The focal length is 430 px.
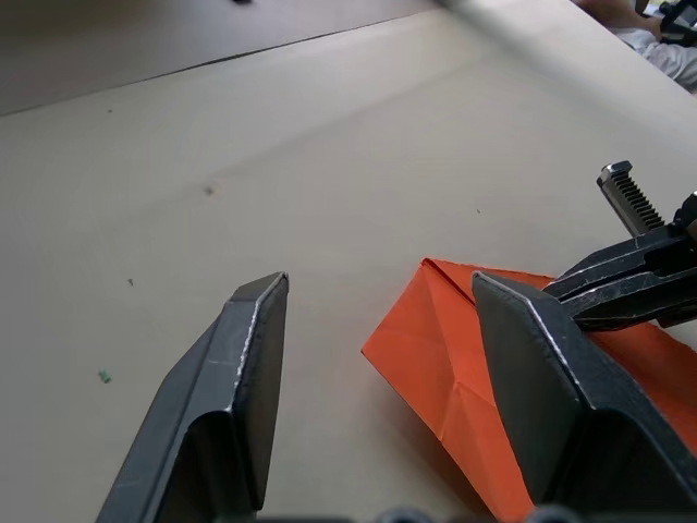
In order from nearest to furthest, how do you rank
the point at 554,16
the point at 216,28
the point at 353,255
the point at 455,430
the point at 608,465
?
the point at 608,465 < the point at 455,430 < the point at 353,255 < the point at 216,28 < the point at 554,16

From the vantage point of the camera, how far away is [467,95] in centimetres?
27.5

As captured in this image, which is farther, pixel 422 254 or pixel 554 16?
pixel 554 16

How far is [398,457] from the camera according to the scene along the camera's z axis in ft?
0.43

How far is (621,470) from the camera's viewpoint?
5.8 cm

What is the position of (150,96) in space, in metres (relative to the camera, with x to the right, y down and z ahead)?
(-0.083, -0.068, 0.177)

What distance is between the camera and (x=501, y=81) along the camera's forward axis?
308mm

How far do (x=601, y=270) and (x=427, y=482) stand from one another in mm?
110

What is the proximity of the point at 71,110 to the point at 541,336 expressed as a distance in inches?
6.92

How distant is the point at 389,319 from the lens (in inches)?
5.76

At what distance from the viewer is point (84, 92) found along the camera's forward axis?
0.543 feet

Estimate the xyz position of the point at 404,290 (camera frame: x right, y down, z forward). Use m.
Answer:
(0.020, 0.011, 0.158)

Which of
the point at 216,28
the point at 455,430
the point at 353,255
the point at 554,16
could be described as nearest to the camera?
the point at 455,430

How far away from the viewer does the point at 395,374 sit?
135mm

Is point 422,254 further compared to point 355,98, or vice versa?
point 355,98

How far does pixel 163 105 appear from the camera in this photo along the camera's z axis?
17.7 cm

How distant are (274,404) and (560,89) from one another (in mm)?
353

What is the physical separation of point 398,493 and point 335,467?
0.78 inches

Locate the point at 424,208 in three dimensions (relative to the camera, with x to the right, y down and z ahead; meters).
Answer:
(0.034, -0.024, 0.197)

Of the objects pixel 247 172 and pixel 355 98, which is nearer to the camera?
pixel 247 172

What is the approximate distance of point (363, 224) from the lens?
177 mm

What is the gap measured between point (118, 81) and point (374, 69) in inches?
5.51
